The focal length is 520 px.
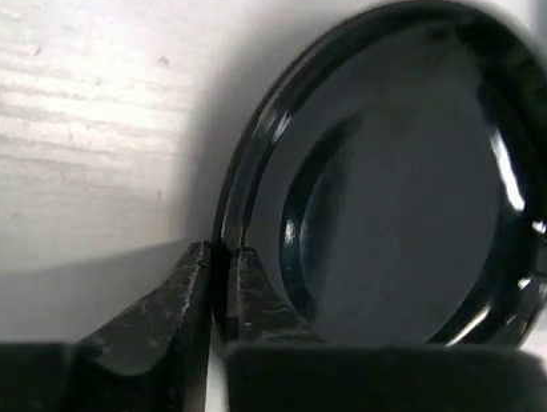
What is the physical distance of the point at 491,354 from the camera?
35 millimetres

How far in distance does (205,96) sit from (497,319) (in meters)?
0.145

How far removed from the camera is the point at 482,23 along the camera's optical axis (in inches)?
6.99

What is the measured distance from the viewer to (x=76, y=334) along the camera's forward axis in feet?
0.429

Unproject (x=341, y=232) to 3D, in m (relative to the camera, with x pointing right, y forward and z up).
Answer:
(0.022, 0.170, -0.008)

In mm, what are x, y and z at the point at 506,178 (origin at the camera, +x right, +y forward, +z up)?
(91, 211, 11)

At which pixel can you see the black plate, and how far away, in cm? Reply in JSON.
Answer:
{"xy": [411, 195], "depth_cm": 18.6}

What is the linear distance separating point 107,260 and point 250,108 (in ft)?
0.199

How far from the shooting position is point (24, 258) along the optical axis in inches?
4.76

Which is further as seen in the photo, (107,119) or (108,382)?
(107,119)

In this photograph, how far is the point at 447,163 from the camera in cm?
19.3

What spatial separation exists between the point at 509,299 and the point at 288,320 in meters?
0.151

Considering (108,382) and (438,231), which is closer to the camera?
(108,382)

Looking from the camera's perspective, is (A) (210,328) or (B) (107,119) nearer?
(A) (210,328)

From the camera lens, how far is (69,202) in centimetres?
12.6

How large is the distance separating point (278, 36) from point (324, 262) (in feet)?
0.233

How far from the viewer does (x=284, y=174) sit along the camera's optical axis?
0.501 ft

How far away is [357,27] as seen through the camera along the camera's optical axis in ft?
0.501
